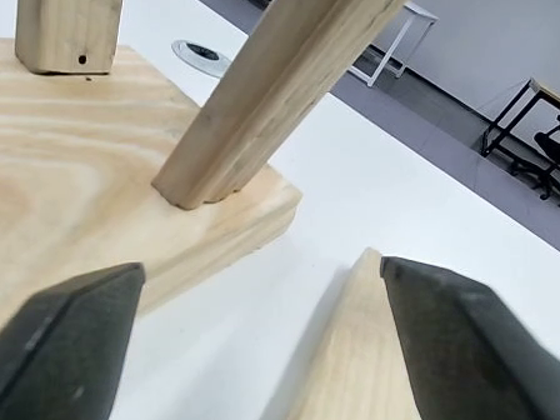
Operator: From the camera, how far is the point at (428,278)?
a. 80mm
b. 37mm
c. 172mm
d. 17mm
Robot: a.
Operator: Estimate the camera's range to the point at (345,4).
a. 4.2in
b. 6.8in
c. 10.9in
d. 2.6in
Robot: a.
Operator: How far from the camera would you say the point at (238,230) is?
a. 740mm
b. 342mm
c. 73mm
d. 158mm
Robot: d.
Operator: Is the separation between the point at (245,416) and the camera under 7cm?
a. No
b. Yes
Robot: a.
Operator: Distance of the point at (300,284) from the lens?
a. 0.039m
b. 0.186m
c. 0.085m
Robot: b.
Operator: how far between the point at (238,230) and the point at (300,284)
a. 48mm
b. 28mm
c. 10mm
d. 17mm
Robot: a.
